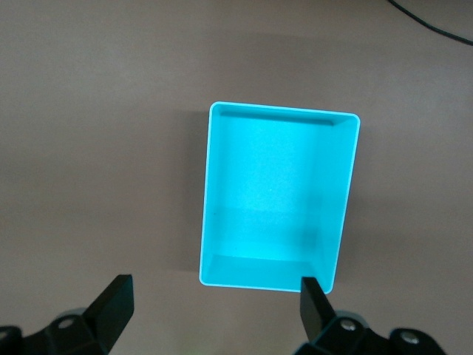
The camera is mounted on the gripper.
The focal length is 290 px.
The TCP must translate sideways to align with the turquoise bin at (278, 173), by 9 centimeters to the right.
The turquoise bin at (278, 173) is at a depth of 57 centimeters.
From the hand camera's perspective, the turquoise bin at (278, 173) is offset from the gripper centerline by 2 centimeters up.
